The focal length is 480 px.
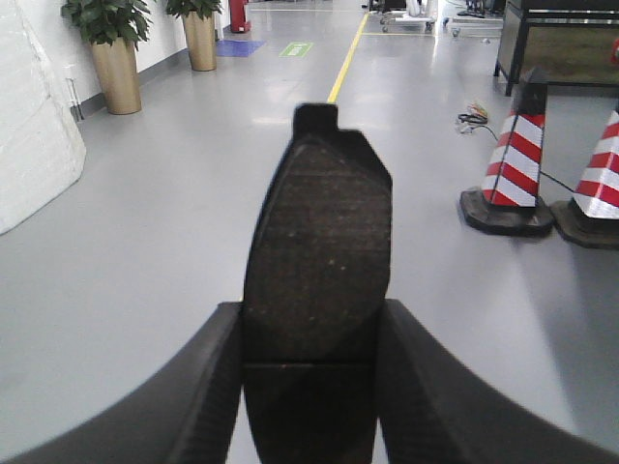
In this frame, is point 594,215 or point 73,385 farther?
point 594,215

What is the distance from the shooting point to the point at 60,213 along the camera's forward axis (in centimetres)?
225.6

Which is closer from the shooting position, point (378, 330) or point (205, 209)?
point (378, 330)

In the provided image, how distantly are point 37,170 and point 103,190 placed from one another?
311mm

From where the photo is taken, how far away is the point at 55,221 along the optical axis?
2.186 metres

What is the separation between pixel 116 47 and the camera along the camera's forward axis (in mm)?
3233

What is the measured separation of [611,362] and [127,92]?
3250 millimetres

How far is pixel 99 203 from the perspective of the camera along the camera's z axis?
2331mm

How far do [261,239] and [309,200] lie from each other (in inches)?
0.62

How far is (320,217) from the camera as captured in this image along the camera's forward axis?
12.2 centimetres

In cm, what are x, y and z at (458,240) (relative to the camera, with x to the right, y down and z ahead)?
(63.6, 10.3, 203.0)

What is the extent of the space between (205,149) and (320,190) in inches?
113.40

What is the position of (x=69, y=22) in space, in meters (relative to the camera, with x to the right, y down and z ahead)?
(-1.573, -1.272, 3.156)

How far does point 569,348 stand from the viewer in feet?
4.942

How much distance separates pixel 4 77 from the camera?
202.6 cm

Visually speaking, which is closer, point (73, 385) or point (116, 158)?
point (73, 385)

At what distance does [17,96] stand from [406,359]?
2.452m

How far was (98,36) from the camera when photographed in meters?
3.121

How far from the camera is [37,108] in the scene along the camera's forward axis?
2229 mm

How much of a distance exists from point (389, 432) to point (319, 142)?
0.232 ft

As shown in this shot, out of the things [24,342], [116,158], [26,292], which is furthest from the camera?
[116,158]

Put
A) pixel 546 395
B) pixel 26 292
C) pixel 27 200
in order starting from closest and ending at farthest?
pixel 546 395 < pixel 26 292 < pixel 27 200

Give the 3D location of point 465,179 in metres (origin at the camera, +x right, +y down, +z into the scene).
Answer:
(0.829, -0.195, 2.532)
